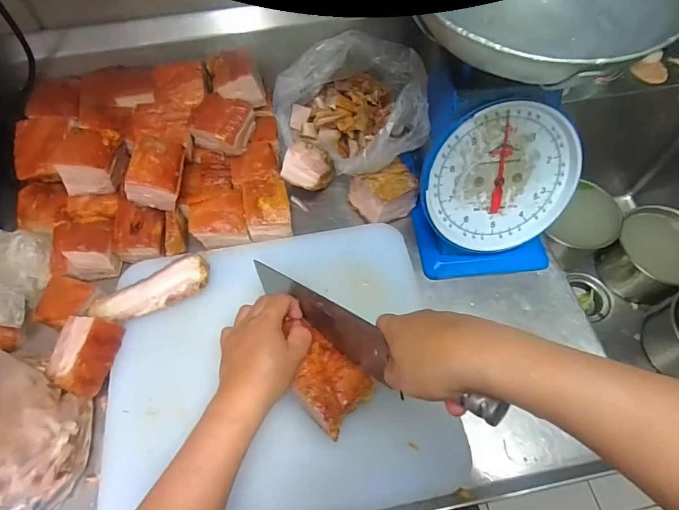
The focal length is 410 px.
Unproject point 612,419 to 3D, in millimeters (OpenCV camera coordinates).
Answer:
(148, 89, 221)

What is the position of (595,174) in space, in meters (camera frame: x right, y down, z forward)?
(0.676, -0.212, 1.074)

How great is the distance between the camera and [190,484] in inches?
12.95

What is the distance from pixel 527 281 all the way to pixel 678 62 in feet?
2.025

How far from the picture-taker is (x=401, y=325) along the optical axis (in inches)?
13.23

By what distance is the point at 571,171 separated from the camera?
517 millimetres

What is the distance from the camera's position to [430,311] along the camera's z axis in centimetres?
34.4

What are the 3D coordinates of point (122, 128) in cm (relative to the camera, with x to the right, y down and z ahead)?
(-31.9, -18.6, 59.7)

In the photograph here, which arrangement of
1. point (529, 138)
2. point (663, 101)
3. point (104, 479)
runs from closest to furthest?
point (104, 479)
point (529, 138)
point (663, 101)

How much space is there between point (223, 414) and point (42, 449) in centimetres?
22.1

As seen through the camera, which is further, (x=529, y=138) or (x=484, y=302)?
(x=484, y=302)

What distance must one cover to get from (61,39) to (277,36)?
34.0 centimetres

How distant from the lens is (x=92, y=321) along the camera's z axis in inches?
19.02

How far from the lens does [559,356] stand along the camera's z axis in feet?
0.830

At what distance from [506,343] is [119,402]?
0.427 meters

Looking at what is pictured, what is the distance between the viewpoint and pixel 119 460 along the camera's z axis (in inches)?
17.37

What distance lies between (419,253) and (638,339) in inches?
24.36

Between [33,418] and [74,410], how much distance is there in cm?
4.2

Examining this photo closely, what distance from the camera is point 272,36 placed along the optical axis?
0.684 metres

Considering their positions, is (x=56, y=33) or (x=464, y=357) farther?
(x=56, y=33)

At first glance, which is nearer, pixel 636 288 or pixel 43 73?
pixel 43 73

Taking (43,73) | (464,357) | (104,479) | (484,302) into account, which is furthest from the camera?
(43,73)

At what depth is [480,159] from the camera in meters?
0.509
